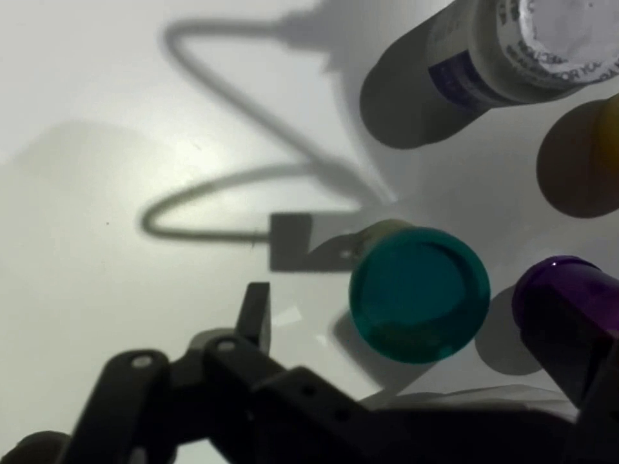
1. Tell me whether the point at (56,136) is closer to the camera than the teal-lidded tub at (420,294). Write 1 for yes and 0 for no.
0
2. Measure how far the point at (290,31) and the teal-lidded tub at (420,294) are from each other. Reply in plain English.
roughly 4.8 inches
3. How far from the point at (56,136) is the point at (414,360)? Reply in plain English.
Close to 7.0 inches.
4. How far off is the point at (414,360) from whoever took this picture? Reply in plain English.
It's about 6.9 inches away.
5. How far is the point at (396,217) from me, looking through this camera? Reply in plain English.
The camera is 8.7 inches from the point at (396,217).
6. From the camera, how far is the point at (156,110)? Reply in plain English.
Maybe 8.2 inches.
